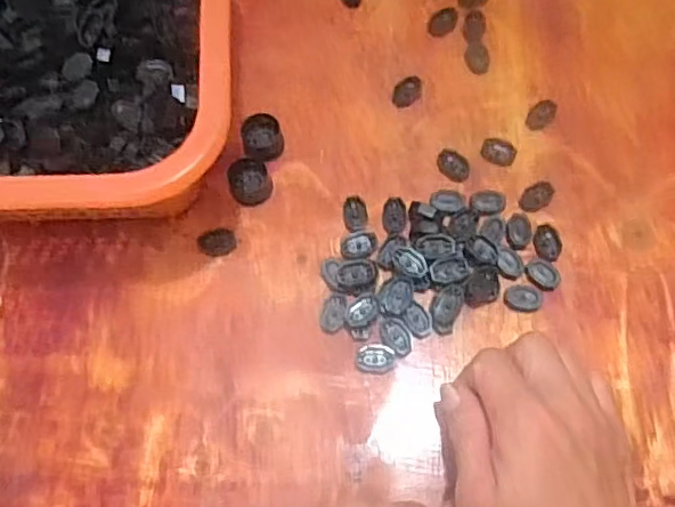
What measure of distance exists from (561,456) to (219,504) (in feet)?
0.587

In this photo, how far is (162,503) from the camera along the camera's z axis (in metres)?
0.345

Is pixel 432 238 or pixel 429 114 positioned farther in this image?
pixel 429 114

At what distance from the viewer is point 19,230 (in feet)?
1.327

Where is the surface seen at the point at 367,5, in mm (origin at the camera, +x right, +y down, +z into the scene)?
(22, -169, 461)

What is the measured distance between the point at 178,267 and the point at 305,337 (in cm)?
8.8

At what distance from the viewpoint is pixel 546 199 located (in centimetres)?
40.2

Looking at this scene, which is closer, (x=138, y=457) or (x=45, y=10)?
(x=138, y=457)

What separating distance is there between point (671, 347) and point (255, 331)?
0.792 feet

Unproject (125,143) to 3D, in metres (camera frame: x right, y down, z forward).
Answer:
(-0.118, -0.061, 0.378)

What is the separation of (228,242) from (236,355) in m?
0.069

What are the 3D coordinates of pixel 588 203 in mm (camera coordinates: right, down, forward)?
(157, -31, 403)

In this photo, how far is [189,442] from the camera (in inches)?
14.07

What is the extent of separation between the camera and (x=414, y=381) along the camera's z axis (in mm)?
363

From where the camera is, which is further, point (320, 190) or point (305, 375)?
point (320, 190)

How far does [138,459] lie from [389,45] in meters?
0.305

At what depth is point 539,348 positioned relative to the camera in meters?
0.331

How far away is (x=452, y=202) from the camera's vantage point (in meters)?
0.401

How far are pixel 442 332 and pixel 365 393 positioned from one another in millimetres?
56

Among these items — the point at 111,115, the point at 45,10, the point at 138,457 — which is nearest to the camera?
the point at 138,457

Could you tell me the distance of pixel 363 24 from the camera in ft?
1.497

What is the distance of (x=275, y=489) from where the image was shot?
347 mm

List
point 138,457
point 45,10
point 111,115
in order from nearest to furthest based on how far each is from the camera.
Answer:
point 138,457, point 111,115, point 45,10
